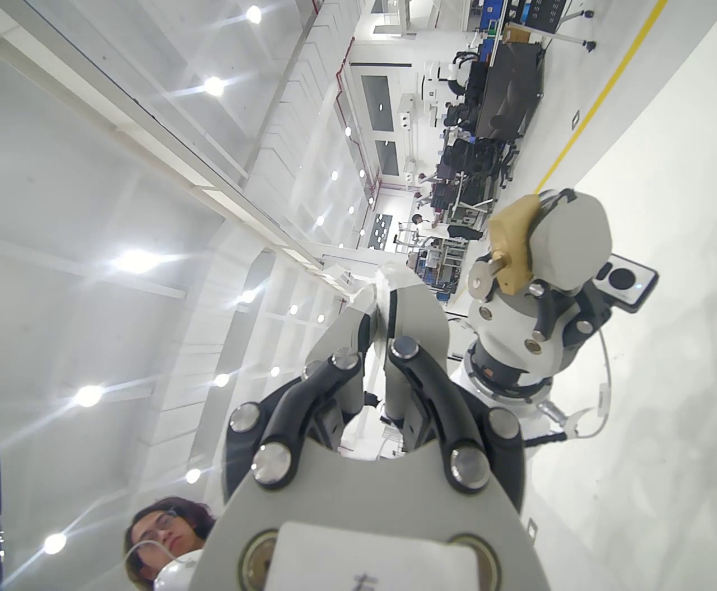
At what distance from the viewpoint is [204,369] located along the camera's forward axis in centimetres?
415.9

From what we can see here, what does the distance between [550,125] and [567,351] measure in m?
3.711

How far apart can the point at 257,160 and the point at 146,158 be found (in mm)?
1952

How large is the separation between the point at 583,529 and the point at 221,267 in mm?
4453

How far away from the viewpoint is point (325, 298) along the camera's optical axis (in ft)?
23.190

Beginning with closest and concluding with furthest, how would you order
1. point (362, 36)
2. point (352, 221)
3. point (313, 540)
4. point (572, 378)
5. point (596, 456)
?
1. point (313, 540)
2. point (596, 456)
3. point (572, 378)
4. point (362, 36)
5. point (352, 221)

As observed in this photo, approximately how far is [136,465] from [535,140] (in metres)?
7.110

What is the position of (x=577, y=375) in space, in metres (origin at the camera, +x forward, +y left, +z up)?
(0.421, -0.349, -0.159)

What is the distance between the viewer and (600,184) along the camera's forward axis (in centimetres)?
45.9

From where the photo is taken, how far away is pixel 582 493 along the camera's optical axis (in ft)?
1.090

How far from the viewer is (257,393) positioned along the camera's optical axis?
215.64 inches

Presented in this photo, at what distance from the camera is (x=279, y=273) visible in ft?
17.552

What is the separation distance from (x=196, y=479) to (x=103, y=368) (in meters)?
2.877

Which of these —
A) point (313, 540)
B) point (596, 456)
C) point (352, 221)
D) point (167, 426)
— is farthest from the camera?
point (352, 221)

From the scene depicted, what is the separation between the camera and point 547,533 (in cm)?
37.6

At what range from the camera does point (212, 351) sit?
14.102 feet

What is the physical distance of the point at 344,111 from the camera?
619.4 centimetres

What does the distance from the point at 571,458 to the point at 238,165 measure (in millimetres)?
4902

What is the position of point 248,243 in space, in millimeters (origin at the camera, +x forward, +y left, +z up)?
(4330, 1881, 586)

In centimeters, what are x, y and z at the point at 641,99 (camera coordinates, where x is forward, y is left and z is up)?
(136.3, -155.9, 100.7)

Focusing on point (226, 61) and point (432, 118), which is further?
point (432, 118)

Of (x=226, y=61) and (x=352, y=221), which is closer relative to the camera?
(x=226, y=61)

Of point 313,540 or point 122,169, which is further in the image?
point 122,169
